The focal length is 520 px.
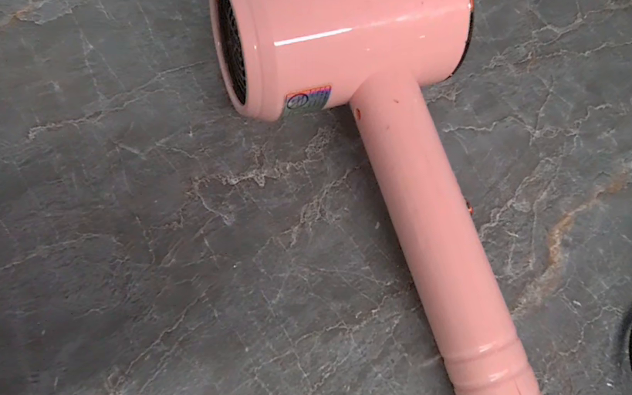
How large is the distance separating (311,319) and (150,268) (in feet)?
0.25

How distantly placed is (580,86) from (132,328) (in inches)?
11.53

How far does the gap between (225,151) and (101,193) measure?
0.06 metres

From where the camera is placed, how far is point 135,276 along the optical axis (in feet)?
0.75

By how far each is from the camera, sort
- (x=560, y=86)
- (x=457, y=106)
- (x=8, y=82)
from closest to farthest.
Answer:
(x=8, y=82)
(x=457, y=106)
(x=560, y=86)

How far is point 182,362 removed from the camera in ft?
0.72

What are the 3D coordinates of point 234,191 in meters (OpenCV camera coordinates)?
(-0.040, -0.003, 0.253)

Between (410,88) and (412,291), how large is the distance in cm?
9.2

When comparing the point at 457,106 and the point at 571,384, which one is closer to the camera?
the point at 571,384

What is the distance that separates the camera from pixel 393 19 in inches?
9.27

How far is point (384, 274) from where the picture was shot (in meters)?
0.26

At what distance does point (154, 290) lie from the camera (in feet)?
0.75

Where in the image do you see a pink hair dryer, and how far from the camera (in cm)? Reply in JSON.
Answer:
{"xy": [349, 15], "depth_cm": 22.7}

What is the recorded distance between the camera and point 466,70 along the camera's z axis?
1.031 feet

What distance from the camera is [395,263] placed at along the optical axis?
10.25 inches

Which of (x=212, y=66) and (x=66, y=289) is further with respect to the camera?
(x=212, y=66)

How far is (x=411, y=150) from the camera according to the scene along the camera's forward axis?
0.23 m

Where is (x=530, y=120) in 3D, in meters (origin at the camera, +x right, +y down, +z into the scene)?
(0.126, -0.043, 0.311)
